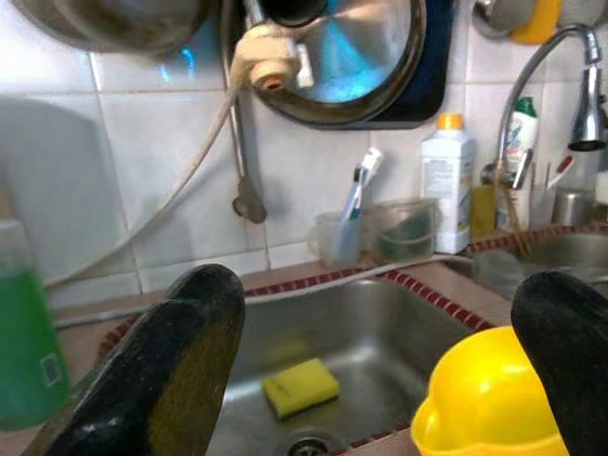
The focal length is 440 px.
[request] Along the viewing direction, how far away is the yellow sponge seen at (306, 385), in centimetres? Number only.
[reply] 62.5
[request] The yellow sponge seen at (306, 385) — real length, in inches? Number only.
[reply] 3.7
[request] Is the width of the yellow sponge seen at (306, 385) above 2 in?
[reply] Yes
